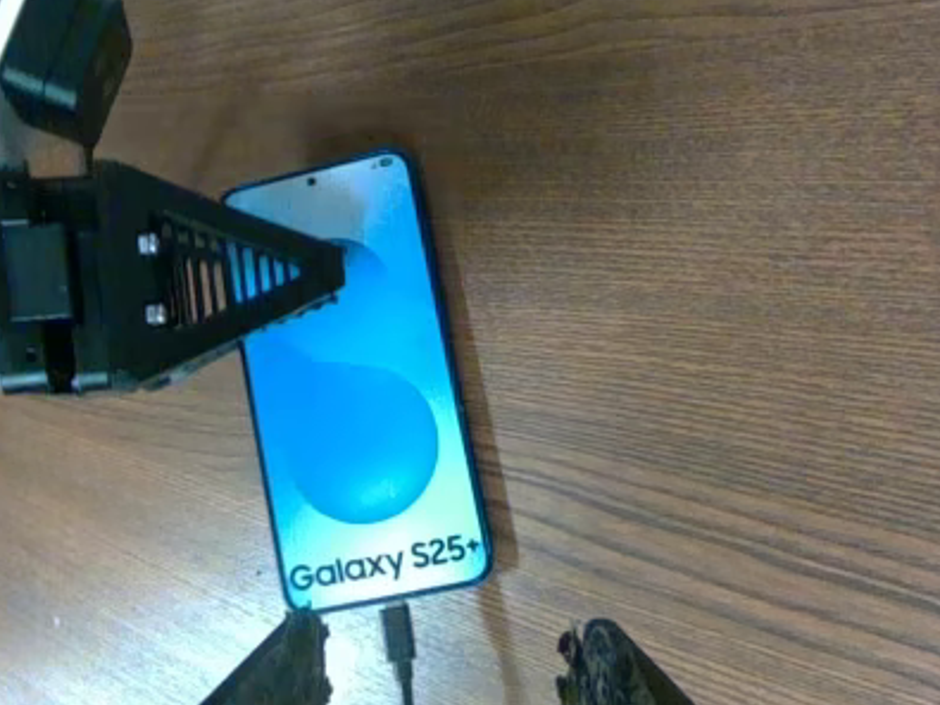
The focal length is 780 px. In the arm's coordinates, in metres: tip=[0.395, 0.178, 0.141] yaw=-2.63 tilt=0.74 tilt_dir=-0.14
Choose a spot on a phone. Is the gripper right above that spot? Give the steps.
Phone: pixel (358, 420)
Spot straight below the gripper: (774, 492)
Gap right in the image ≈ -0.137 m
Gap up in the image ≈ 0.015 m
Image right, in the arm's axes = (cos(yaw), sin(yaw)) = (cos(-2.63), sin(-2.63)) = (-0.872, -0.490)
Image up, in the arm's axes = (-sin(yaw), cos(yaw)) = (0.490, -0.872)
Move = gap right * image right + gap up * image up = -0.137 * (-0.872, -0.490) + 0.015 * (0.490, -0.872) = (0.127, 0.054) m
Target = tip + move = (0.395, 0.178) + (0.127, 0.054) = (0.522, 0.232) m
Length of the move = sqrt(0.127^2 + 0.054^2) = 0.138 m
Lined up (within 0.02 m)? 0.138 >= 0.02, so no
